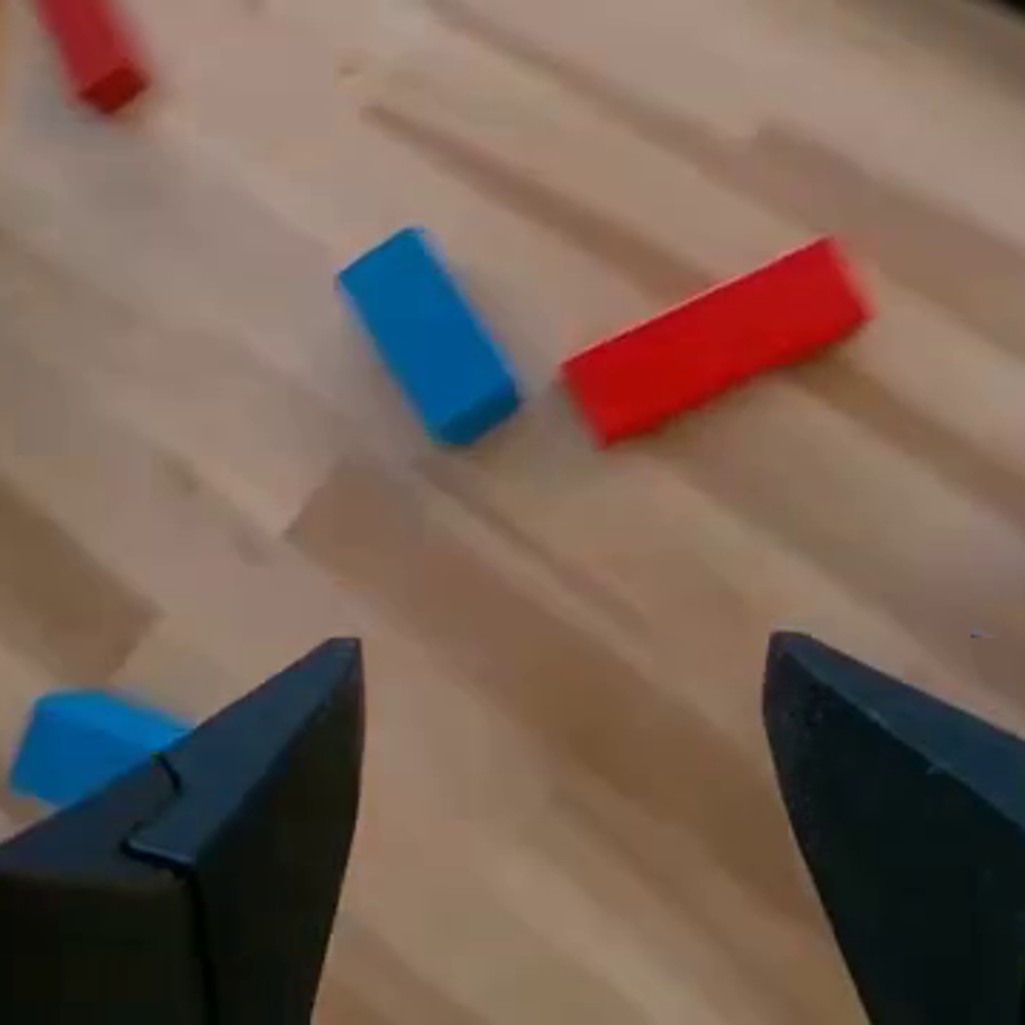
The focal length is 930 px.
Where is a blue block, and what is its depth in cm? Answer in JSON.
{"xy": [425, 337], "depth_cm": 27.9}
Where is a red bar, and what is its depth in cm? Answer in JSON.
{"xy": [716, 340], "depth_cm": 28.1}
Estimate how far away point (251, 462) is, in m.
0.32
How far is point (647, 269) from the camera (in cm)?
30.3
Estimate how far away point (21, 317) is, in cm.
33.6
